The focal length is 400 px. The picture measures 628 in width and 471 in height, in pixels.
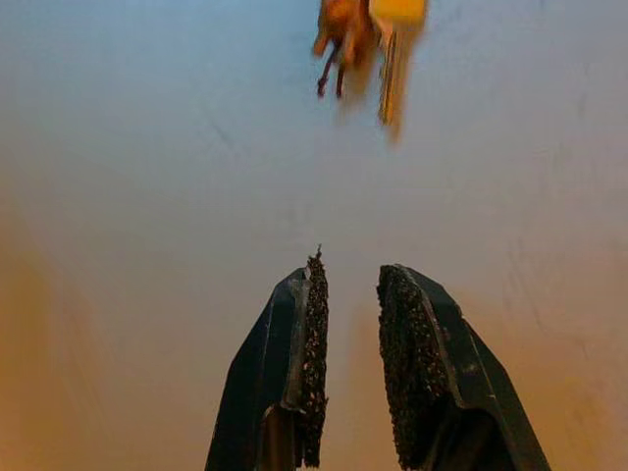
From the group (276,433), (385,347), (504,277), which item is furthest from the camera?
(504,277)

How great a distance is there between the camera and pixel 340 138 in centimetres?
15.1

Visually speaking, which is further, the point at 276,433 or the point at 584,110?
the point at 584,110

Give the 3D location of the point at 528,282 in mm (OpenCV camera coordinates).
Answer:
(71, 17, 132)

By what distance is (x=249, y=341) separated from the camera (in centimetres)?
7.8

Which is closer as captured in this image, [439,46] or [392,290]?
[392,290]

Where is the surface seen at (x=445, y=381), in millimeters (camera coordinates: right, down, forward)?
(23, 26, 68)

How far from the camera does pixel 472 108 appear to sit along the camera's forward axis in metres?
0.135

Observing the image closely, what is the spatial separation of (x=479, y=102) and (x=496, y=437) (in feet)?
0.349

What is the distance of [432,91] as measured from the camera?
0.138m

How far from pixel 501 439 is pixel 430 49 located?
0.121 meters

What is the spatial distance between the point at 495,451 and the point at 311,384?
0.033 m

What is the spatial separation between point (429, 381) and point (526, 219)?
0.085 m

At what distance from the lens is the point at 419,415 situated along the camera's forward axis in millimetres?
74

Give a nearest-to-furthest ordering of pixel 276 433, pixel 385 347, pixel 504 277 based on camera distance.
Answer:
pixel 276 433 < pixel 385 347 < pixel 504 277

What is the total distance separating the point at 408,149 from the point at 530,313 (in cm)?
6.9

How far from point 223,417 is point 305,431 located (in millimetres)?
15

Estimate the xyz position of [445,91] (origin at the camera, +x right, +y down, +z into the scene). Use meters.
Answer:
(0.045, -0.048, 0.137)

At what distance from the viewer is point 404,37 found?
137 millimetres

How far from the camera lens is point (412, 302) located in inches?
3.37

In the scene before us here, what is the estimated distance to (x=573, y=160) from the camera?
0.414 ft

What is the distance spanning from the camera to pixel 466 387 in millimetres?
67
